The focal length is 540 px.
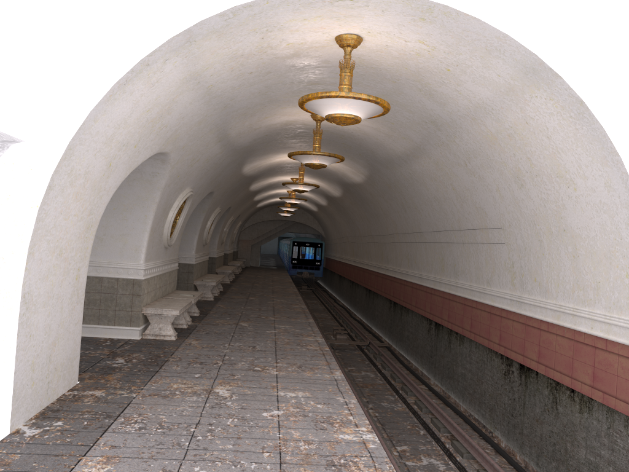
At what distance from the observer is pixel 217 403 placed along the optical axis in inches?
225

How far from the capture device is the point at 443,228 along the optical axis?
10.7m

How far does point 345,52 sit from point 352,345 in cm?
1138

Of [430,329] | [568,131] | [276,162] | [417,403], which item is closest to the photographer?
[568,131]

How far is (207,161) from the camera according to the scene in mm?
10146

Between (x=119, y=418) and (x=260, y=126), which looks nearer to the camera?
(x=119, y=418)

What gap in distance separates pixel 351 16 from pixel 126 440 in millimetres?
4403

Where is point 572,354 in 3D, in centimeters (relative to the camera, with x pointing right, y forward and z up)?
(298, 631, -137)

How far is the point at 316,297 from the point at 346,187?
44.2 ft

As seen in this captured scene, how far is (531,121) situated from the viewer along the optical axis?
589cm

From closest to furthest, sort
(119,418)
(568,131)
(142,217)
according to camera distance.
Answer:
(119,418) → (568,131) → (142,217)

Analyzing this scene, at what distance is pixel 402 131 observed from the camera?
29.5 ft

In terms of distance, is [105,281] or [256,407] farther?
[105,281]

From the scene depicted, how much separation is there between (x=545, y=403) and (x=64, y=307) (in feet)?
19.3

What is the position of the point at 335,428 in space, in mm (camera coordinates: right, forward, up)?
(202, 5197, -1837)

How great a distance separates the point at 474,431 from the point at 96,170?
678 cm

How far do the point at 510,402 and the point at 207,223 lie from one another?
1028 cm

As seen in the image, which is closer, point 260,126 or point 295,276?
point 260,126

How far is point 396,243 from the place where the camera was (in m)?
15.0

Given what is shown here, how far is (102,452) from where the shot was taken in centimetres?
426

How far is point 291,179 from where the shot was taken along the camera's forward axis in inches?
757

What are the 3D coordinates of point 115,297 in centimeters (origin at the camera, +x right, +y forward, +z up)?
(-322, 882, -100)

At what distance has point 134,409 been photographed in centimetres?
536
